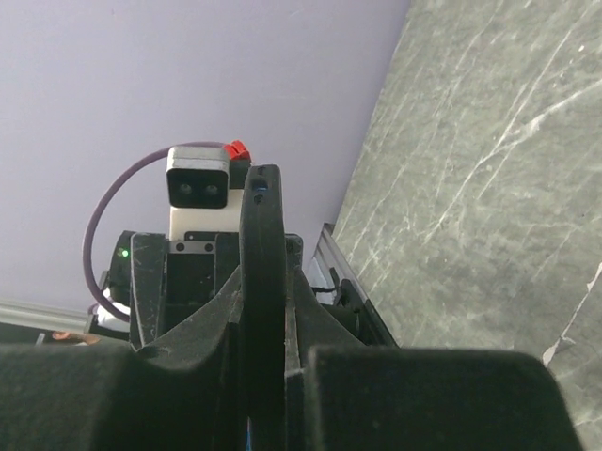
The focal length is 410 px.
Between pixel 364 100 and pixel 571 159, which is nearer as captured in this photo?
pixel 571 159

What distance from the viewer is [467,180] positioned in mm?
413

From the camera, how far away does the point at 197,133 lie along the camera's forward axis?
2.345ft

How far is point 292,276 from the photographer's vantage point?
128mm

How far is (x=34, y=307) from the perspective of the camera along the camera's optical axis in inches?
30.36

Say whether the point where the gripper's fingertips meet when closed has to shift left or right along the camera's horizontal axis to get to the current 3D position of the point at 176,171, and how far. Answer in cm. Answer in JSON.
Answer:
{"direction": "left", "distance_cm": 7.2}

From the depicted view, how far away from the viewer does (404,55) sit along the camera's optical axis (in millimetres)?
632

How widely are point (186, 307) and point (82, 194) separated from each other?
55.6 centimetres

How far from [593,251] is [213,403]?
286mm

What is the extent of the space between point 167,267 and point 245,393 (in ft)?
0.671

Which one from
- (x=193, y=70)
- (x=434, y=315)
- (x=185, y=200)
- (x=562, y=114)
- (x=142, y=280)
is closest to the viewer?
(x=142, y=280)

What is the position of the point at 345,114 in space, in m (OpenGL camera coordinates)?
(0.080, 0.203, -0.744)

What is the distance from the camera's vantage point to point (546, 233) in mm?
305

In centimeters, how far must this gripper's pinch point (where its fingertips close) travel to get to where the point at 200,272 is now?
15.2

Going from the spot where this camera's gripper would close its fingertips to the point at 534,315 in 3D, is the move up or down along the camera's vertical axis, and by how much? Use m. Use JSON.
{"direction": "down", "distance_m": 0.047}

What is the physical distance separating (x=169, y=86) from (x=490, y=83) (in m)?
0.502

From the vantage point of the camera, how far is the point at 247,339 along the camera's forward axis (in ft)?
0.325

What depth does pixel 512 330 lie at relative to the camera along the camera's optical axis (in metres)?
0.315

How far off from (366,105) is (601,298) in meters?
0.558

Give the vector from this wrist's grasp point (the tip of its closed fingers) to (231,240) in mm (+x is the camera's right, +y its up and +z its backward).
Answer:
(-39, 8, -140)

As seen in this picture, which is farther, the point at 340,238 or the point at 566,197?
the point at 340,238

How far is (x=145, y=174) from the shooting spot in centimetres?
72.5

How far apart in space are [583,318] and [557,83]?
185mm

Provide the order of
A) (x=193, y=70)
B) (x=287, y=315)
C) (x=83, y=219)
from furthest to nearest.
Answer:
1. (x=83, y=219)
2. (x=193, y=70)
3. (x=287, y=315)

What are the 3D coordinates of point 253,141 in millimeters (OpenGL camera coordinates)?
(-87, 152, -735)

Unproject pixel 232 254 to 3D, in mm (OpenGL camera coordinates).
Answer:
(-48, -20, -286)

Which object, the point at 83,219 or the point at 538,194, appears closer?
the point at 538,194
